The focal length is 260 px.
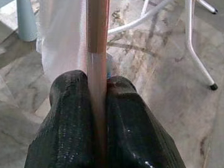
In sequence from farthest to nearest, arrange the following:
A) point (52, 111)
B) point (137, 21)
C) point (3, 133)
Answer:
point (137, 21) > point (3, 133) > point (52, 111)

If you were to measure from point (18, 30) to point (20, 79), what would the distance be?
22.4cm

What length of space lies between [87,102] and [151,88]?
1021mm

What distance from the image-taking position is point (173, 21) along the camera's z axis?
1358 millimetres

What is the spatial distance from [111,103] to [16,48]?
1064mm

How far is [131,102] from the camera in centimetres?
7.2

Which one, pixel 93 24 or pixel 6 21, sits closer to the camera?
pixel 93 24

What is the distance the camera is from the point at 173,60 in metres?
1.201

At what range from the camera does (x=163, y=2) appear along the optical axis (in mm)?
1001

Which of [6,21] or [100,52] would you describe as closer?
[100,52]

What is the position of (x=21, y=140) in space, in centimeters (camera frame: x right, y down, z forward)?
(-30.6, 19.1, 84.7)

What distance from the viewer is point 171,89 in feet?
3.610

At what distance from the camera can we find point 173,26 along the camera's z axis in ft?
4.390

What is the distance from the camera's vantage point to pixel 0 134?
84.0 cm

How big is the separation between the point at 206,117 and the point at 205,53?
14.19 inches

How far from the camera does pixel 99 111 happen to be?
0.076 m

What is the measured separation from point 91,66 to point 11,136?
85.6 cm

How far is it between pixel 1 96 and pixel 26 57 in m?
0.202

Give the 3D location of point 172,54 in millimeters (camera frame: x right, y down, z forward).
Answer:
(280, -138, 1222)

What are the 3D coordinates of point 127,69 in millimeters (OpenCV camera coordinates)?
(64, -62, 1110)

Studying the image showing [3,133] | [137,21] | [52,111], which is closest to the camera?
[52,111]

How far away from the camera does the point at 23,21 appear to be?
985 millimetres
